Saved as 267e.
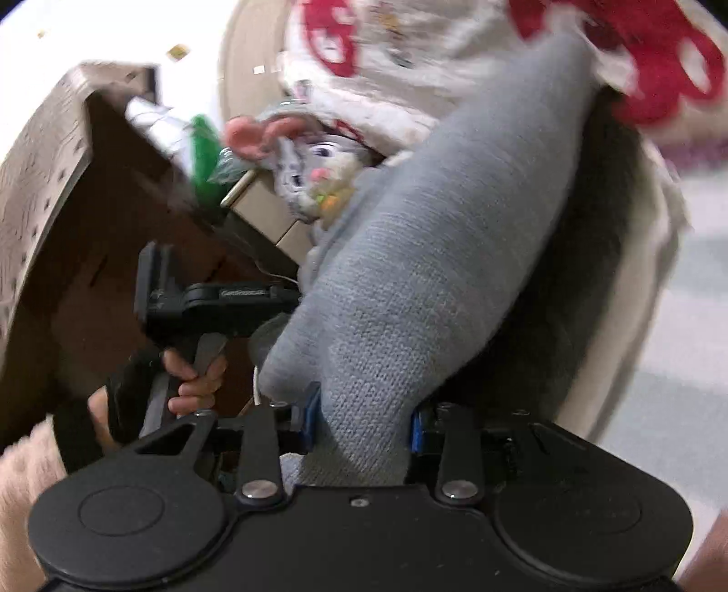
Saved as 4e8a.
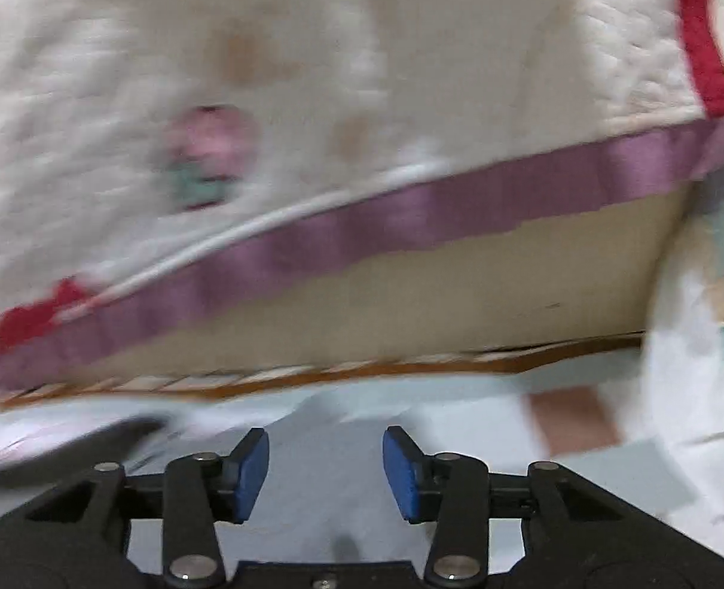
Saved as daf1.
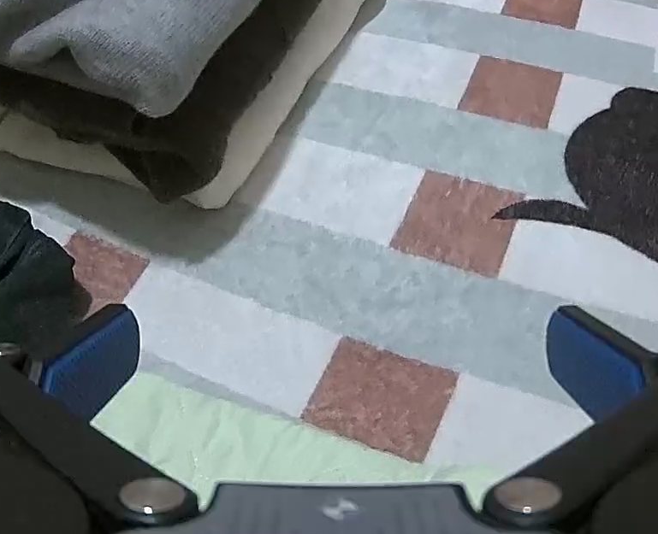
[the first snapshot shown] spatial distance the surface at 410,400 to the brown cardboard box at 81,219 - 62.6 cm.
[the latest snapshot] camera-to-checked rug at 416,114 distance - 45.1 cm.
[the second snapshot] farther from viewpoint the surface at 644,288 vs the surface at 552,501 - The surface at 644,288.
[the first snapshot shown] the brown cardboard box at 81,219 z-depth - 43.7 cm.
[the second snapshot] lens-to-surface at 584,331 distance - 32.1 cm.
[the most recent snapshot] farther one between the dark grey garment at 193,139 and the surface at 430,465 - The dark grey garment at 193,139.
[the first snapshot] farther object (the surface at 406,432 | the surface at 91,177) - The surface at 91,177.
